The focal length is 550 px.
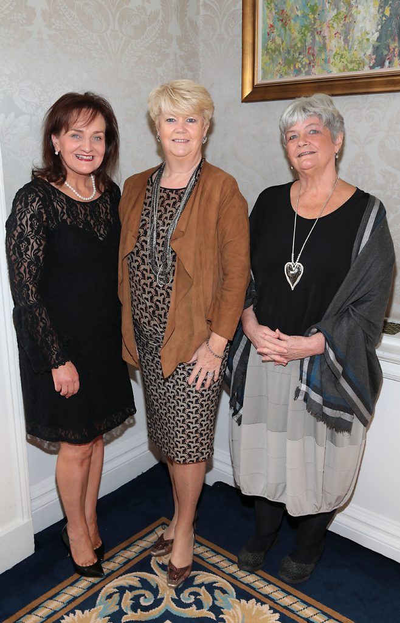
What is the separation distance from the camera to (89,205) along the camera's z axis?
6.26ft

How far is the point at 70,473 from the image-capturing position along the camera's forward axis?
203cm

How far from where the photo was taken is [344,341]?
1.80 metres

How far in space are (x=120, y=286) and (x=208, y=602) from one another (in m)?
1.20

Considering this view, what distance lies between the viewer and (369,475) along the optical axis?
2229 mm

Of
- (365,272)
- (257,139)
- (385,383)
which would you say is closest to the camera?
(365,272)

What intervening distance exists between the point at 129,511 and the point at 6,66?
1.93m

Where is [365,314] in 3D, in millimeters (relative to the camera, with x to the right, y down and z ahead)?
(540, 9, 1791)

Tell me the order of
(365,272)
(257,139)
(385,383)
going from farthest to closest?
(257,139) → (385,383) → (365,272)

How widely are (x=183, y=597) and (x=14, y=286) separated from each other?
1.30 m

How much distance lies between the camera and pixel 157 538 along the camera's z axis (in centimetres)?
237

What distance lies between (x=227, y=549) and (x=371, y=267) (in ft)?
4.36

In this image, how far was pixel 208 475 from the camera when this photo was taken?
2771mm

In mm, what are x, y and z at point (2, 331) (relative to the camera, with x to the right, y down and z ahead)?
(-721, 74, 2002)

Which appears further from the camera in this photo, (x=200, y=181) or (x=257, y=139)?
(x=257, y=139)

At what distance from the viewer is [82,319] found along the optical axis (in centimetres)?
190

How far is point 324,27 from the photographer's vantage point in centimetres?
223

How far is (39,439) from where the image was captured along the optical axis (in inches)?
91.5

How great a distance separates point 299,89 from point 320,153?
66 cm

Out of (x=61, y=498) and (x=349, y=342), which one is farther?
(x=61, y=498)

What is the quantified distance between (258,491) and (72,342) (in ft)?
2.98

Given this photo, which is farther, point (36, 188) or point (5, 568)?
point (5, 568)

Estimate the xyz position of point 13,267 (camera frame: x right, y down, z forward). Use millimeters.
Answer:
(-595, -141, 1748)
